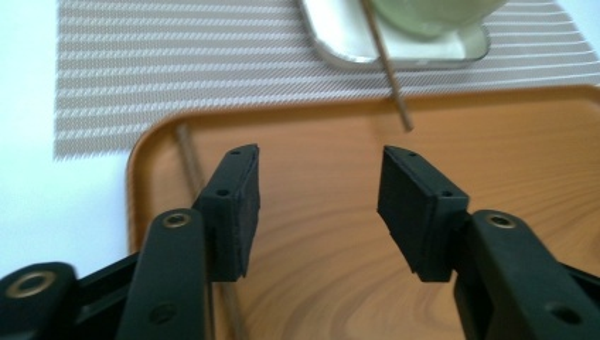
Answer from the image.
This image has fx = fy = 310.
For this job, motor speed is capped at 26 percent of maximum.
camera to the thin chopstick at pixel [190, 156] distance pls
About 6.1 inches.
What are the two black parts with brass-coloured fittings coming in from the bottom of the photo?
Gripper fingers
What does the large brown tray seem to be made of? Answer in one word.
Wood
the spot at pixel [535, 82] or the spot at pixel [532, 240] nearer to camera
That's the spot at pixel [532, 240].
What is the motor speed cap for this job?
The motor speed is capped at 26 percent of maximum.
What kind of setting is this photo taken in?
It looks like a white tabletop with a striped mat and a brown tray on it.
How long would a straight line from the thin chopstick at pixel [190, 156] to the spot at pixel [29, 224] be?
roughly 2.9 inches
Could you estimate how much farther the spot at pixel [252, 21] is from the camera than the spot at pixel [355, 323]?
It's 2.6 inches farther away.
